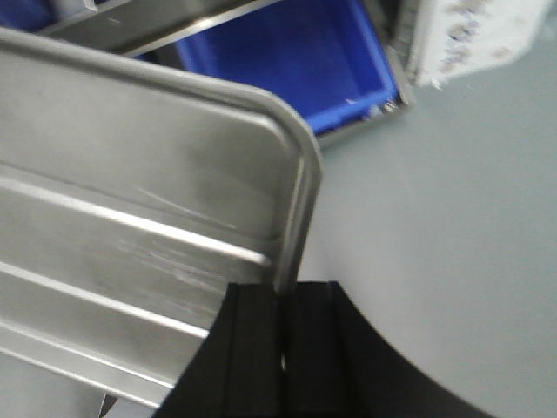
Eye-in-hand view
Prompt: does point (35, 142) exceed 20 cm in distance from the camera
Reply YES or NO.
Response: NO

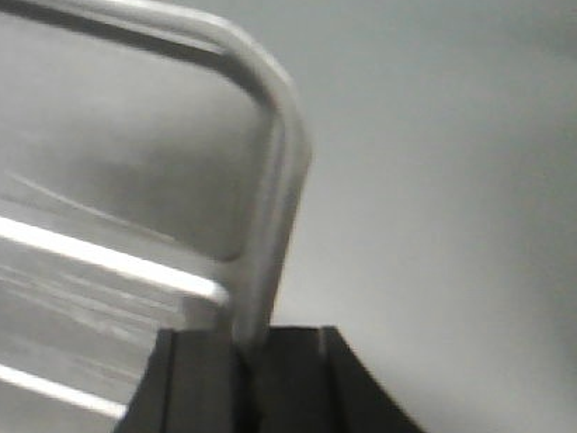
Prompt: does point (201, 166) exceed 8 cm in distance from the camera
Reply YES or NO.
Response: YES

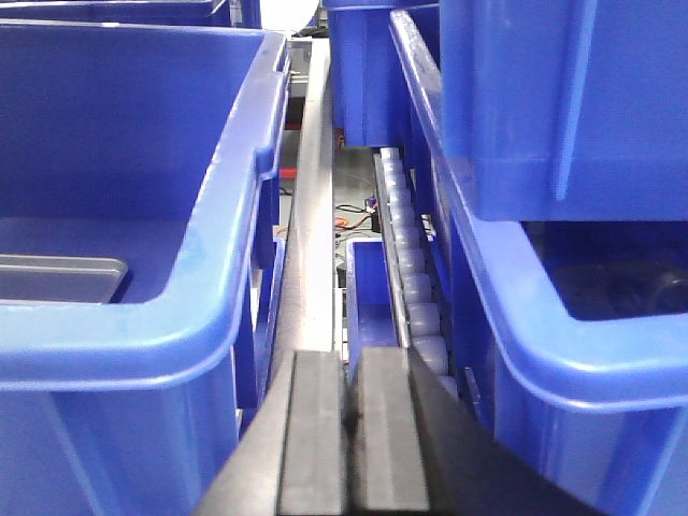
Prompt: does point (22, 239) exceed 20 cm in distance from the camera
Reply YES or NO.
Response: YES

